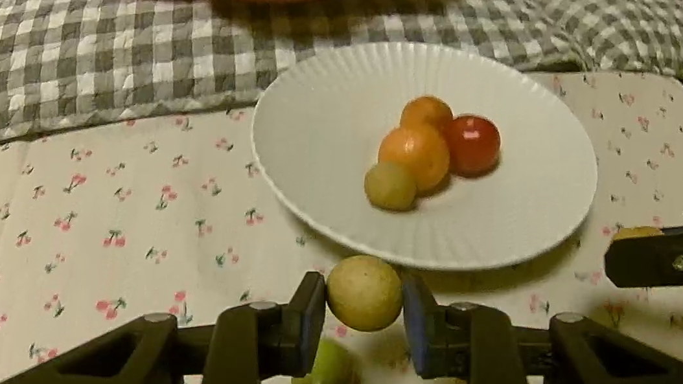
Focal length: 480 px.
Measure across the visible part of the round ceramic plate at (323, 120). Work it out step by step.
True size: about 20.5 cm
Opposite edges: (255, 113), (593, 198)
Size in the image = sqrt((593 - 255)^2 + (198 - 113)^2) = 349 px
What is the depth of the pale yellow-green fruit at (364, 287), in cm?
15.8
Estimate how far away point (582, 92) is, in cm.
39.1
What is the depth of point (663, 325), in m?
0.232
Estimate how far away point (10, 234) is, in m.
0.244
